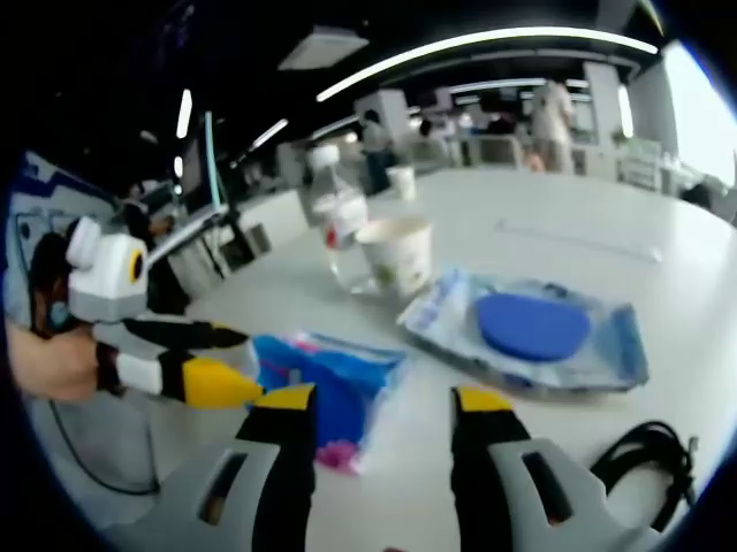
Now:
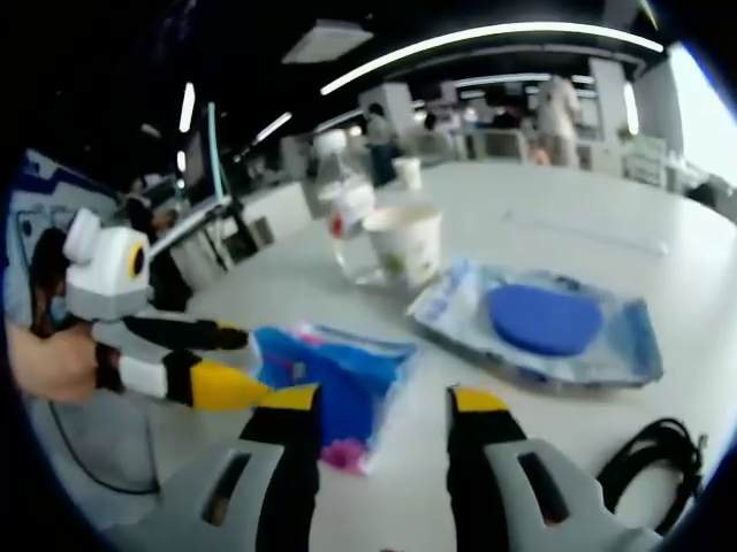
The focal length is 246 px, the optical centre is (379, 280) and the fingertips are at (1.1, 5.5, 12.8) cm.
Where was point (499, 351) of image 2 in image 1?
[486, 358]
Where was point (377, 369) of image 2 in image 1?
[369, 375]
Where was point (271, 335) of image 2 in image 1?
[268, 342]
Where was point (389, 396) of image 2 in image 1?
[378, 400]
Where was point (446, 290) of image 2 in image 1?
[435, 299]
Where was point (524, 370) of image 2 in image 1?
[510, 376]
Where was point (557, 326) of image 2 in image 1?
[545, 333]
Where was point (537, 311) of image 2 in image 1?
[525, 319]
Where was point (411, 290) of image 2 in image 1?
[402, 299]
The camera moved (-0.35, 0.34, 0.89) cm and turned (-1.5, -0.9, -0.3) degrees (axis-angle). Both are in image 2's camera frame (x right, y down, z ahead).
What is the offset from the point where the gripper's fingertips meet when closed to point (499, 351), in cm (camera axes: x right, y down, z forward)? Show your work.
Same point in image 1: (486, 358)
Lens distortion: too large to triangulate
Estimated depth ≈ 15.3 cm
Right of the camera ≈ 8.4 cm
Down from the camera ≈ 5.0 cm
Offset = (right, down, depth) - fingertips = (8.4, 5.0, 15.3) - (1.1, 5.5, 12.8) = (7.3, -0.5, 2.5) cm
Is that point where the fingertips would close? no
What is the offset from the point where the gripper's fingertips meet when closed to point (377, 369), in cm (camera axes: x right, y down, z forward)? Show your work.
Same point in image 1: (369, 375)
Lens distortion: small
With the camera's turn undone = (369, 375) rotated by (1.5, 0.9, 0.3) degrees = (372, 368)
Parallax in x = 372 - 377 = -5 px, too small to triangulate
Estimated depth ≈ 14.1 cm
Right of the camera ≈ -0.2 cm
Down from the camera ≈ 5.4 cm
Offset = (right, down, depth) - fingertips = (-0.2, 5.4, 14.1) - (1.1, 5.5, 12.8) = (-1.3, -0.1, 1.3) cm
Is that point where the fingertips would close? maybe
